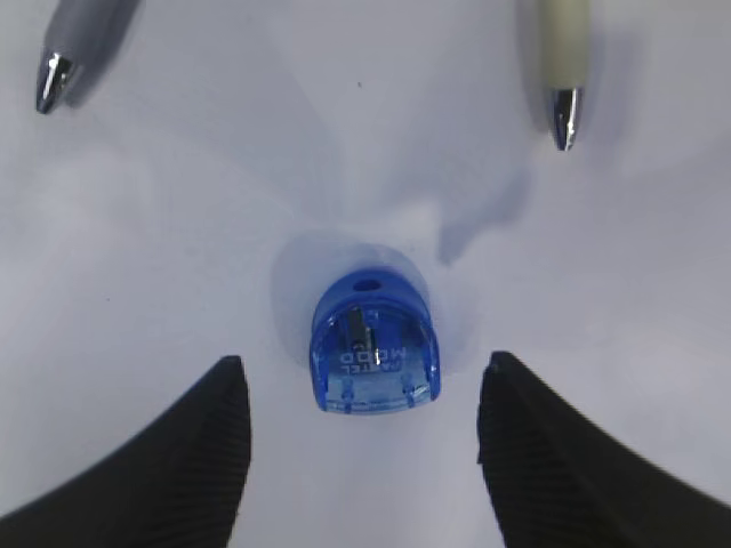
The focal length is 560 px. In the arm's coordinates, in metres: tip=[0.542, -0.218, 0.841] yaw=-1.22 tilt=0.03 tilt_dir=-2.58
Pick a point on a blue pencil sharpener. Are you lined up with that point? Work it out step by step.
Blue pencil sharpener: pixel (372, 341)
Going straight down, the gripper lands at: (359, 298)
Offset right in the image: about 0.004 m
Offset up in the image: about -0.012 m
Image right, in the arm's axes = (cos(yaw), sin(yaw)) = (cos(-1.22), sin(-1.22)) = (0.344, -0.939)
Image up, in the arm's axes = (-sin(yaw), cos(yaw)) = (0.939, 0.344)
Move = offset right * image right + offset up * image up = 0.004 * (0.344, -0.939) + (-0.012) * (0.939, 0.344) = (-0.010, -0.008) m
New position = tip + move = (0.542, -0.218) + (-0.010, -0.008) = (0.532, -0.226) m
Length of the move = sqrt((-0.010)^2 + (-0.008)^2) = 0.013 m
Lined up (within 0.02 m)? 0.013 < 0.02, so yes
